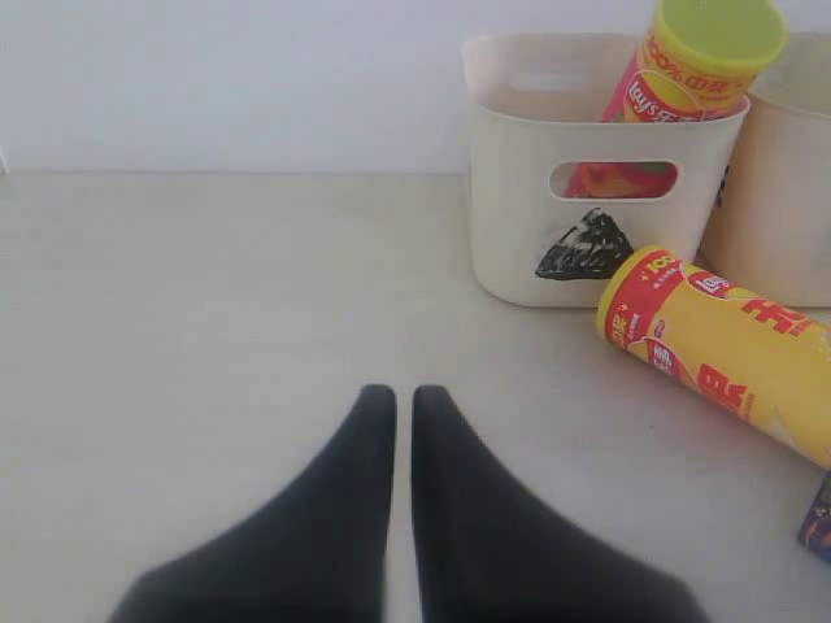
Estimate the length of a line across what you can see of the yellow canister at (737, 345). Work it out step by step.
Actual size ≈ 6.3 cm
Endpoints: (707, 397), (765, 299)
Size in the image = sqrt((765 - 707)^2 + (397 - 299)^2) = 114 px
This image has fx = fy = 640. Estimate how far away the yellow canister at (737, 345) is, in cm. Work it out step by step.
Depth = focal length * actual size / size in the image = 640 * 6.3 / 114 = 35.4 cm
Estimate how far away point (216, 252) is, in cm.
54.6
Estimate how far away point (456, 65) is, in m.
0.621
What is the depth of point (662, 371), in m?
0.413
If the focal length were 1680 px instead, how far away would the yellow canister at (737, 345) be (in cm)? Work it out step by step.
Depth = focal length * actual size / size in the image = 1680 * 6.3 / 114 = 92.8 cm
